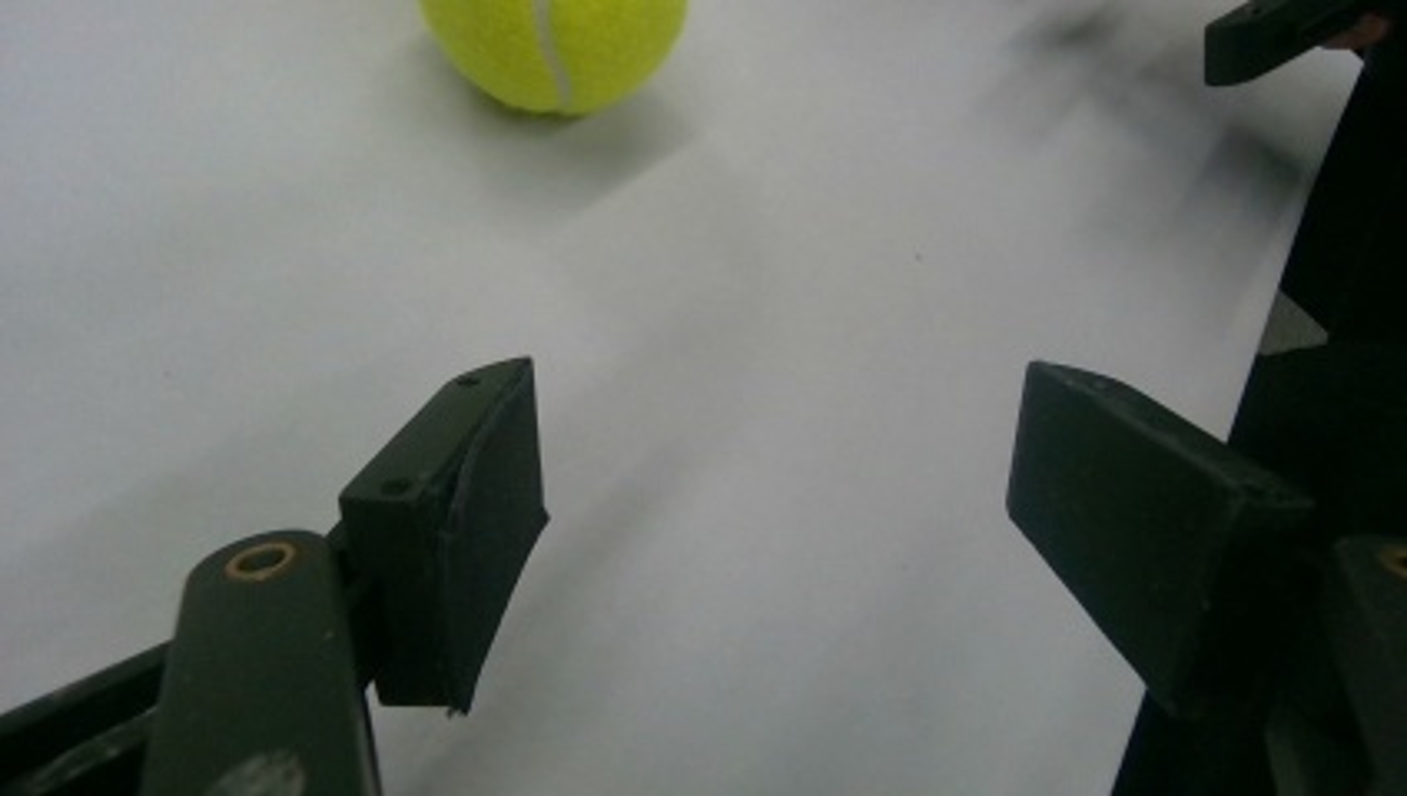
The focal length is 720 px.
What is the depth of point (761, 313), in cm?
19.2
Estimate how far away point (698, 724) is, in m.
0.145
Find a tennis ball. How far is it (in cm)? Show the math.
Pixel: (555, 58)
Edges: (449, 58), (662, 58)
Apparent span = 662 − 449 = 213 px
True span ≈ 5.0 cm
Distance = focal length × true span ÷ apparent span = 720 × 5.0 ÷ 213 = 16.9 cm
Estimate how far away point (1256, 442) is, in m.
0.244
